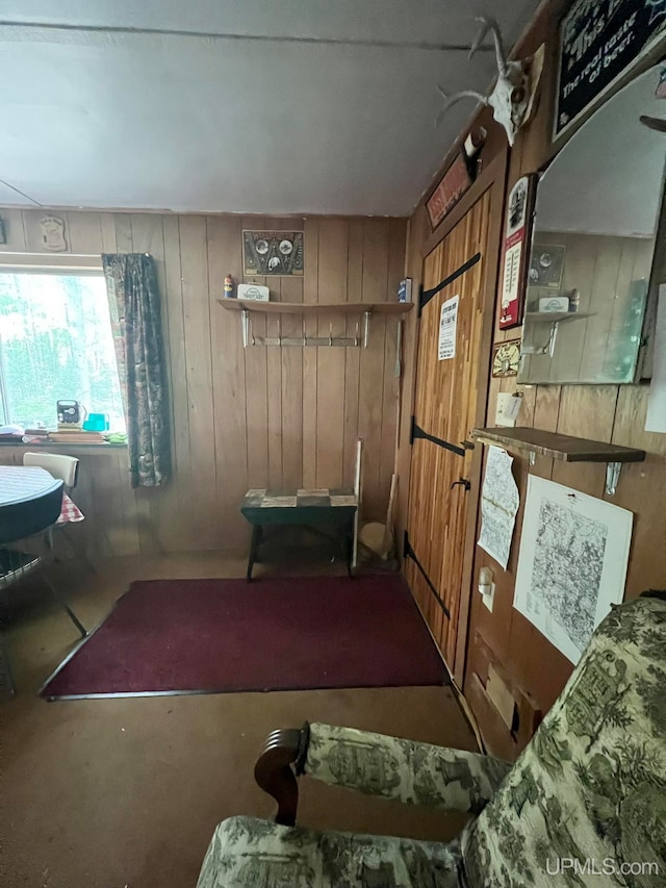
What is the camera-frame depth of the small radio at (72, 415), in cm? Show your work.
Opposite edges: (70, 399), (70, 430)
True size across the view ≈ 22.7 cm
Size in pixels = 430 − 399 = 31 px
Focal length ≈ 370 px
Distance = focal length × true size / size in pixels = 370 × 22.7 / 31 = 270.9 cm
